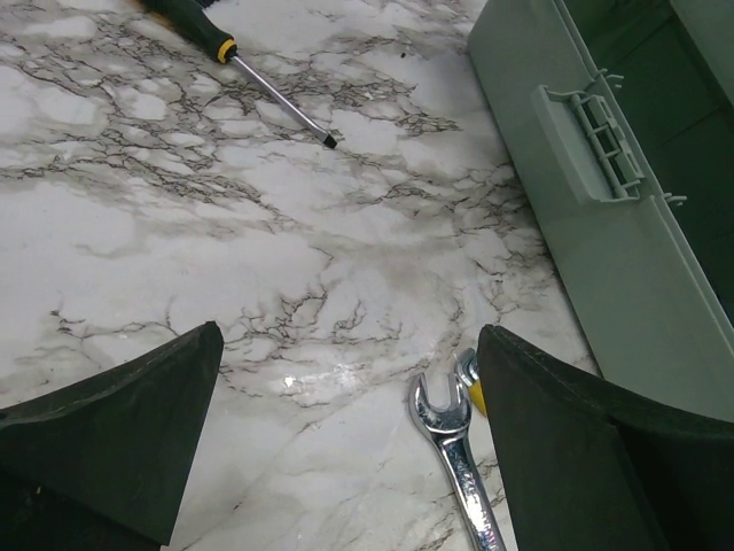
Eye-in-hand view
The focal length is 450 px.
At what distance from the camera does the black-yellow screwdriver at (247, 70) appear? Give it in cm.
Approximately 32.7 centimetres.
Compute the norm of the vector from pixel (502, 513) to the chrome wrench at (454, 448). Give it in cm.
Approximately 5.3 centimetres.
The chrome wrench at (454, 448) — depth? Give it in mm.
Approximately 279 millimetres.
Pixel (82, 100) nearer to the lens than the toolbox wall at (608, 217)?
Yes.
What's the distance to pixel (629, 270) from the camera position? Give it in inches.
Approximately 12.3 inches.
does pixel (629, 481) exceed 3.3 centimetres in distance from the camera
Yes.
